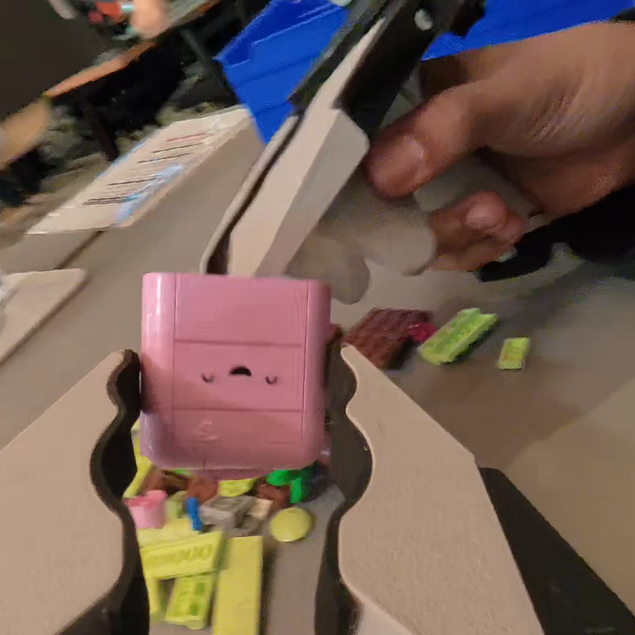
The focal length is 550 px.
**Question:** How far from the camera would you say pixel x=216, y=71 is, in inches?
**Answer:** 91.9 inches

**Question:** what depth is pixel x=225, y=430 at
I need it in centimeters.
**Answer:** 13.0 centimeters

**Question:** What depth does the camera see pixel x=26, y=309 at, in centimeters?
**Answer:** 47.7 centimeters

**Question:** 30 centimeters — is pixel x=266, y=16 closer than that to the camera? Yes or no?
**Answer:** no

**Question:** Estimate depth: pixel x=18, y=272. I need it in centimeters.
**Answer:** 58.0 centimeters

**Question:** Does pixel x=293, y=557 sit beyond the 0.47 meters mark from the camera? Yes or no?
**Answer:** no

